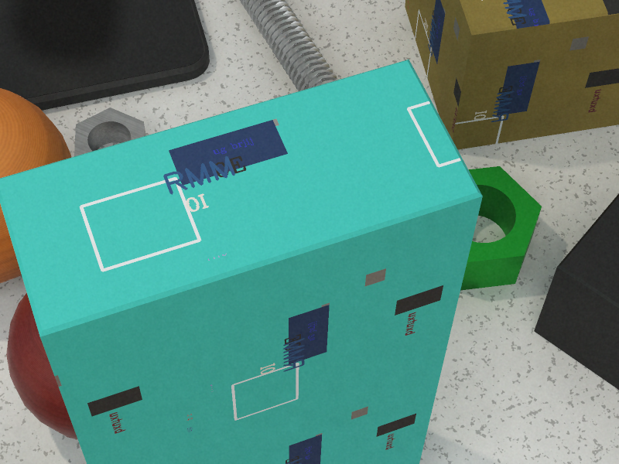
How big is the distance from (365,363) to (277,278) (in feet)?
0.196

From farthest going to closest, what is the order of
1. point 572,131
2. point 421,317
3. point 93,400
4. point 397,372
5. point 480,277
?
point 572,131
point 480,277
point 397,372
point 421,317
point 93,400

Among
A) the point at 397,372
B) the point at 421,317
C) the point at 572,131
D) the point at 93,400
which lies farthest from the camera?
the point at 572,131

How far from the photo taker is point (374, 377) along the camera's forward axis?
317mm

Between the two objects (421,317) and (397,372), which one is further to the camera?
(397,372)

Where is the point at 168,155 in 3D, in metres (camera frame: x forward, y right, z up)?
(0.263, -0.029, 0.016)

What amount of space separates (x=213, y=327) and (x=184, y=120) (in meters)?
0.242

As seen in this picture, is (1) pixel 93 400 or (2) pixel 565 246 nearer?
(1) pixel 93 400

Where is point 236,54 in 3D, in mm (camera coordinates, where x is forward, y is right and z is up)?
(514, -30, 72)

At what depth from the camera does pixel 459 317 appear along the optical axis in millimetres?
451

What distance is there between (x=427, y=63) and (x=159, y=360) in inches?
10.48

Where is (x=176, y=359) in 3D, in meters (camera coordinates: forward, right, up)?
(0.269, -0.029, -0.027)

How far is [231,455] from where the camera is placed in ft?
1.066

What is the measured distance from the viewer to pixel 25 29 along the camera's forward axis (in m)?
0.508

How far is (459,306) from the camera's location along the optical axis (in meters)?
0.453

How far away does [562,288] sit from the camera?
41.5cm

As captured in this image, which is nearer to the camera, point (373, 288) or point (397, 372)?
point (373, 288)

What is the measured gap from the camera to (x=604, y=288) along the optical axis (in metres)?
0.404

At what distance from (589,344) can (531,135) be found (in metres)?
0.099

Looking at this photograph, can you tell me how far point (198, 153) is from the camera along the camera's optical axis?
0.263 metres

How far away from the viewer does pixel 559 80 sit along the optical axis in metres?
0.463

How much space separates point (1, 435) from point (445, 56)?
0.690 feet

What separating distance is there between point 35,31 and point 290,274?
0.941ft
